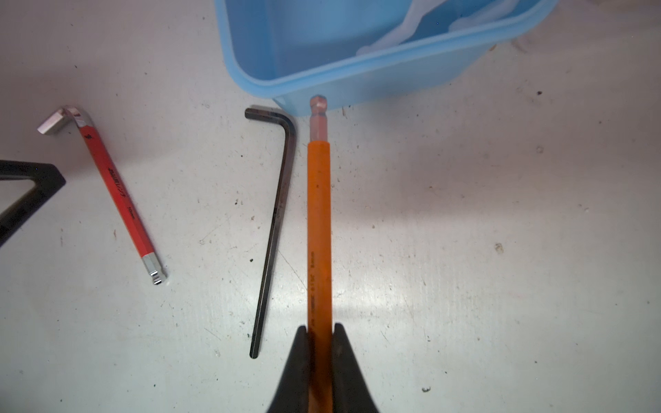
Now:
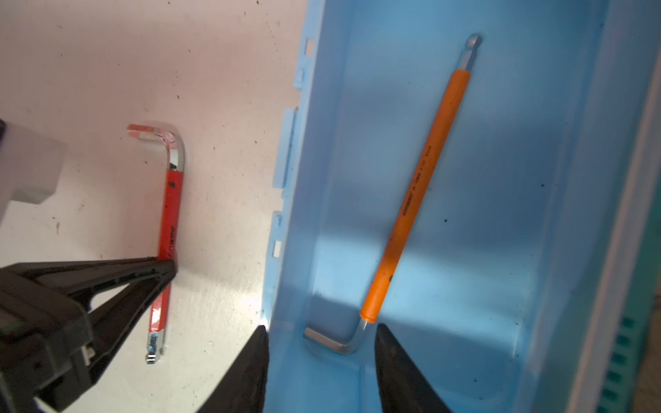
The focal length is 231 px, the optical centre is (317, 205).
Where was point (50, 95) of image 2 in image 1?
out of view
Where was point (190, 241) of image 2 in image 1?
[125, 180]
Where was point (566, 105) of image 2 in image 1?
out of view
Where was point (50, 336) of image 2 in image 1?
out of view
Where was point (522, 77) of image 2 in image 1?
out of view
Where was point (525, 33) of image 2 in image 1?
out of view
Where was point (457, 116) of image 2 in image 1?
out of view
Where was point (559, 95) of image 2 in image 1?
out of view
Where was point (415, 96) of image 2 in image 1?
out of view
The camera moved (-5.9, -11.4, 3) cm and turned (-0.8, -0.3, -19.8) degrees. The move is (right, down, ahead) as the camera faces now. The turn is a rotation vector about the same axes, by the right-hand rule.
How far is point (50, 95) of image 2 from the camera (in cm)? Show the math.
In image 1: out of view, so can't triangulate
Estimated depth ≈ 21.6 cm
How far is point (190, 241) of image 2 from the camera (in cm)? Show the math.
In image 1: (125, 180)
Lens distortion: small
Corrected for the turn = (125, 180) rotated by (0.8, 0.3, 19.8) degrees = (147, 114)
Disparity in y = 114 - 241 = -127 px
Pixels from centre = 114 - 205 = -91 px
Depth = (focal length × move down - pixels from centre × move ahead) / disparity = (231 × (-11.4) - (-91) × 3) / (-127) = (-2633.4 - (-273)) / (-127) = -2360.4 / (-127) = 18.6 cm
